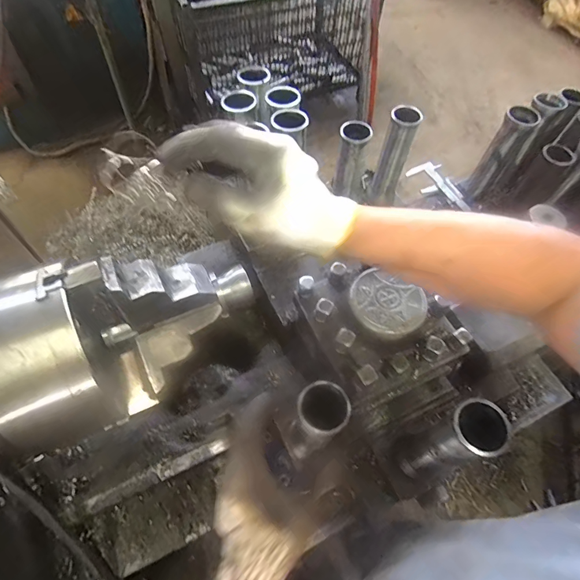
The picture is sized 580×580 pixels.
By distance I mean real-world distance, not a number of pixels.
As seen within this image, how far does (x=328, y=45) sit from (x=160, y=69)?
95.6cm

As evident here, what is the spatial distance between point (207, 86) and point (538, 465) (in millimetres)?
2277

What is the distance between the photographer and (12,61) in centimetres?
175.1

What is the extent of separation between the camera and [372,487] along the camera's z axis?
1.616 ft

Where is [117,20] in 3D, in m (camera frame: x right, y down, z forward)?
(-0.713, -1.114, 1.554)

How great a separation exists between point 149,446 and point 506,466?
4.241 ft

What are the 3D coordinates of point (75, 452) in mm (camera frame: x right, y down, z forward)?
(-341, 258, 599)

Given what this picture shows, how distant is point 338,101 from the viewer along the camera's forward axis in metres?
2.29

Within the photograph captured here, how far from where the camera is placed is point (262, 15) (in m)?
1.91

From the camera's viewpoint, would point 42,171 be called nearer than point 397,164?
No

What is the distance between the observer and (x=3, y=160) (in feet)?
6.30

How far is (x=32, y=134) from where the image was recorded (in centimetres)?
195.2

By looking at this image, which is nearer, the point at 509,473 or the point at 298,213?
the point at 298,213

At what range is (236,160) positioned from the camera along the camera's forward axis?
0.878 feet

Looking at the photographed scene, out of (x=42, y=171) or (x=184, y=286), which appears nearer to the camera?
(x=184, y=286)

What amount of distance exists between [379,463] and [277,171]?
40.8 centimetres

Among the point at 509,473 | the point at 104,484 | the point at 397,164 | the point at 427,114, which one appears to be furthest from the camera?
the point at 427,114

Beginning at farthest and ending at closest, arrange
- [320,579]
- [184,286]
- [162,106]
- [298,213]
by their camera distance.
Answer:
[162,106], [320,579], [184,286], [298,213]

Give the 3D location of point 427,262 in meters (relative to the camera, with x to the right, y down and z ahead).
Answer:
(0.115, -0.023, 0.316)

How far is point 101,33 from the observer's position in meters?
1.56

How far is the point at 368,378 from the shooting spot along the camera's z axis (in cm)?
35.5

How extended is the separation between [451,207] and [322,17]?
1.86m

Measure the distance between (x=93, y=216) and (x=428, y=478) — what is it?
1259 millimetres
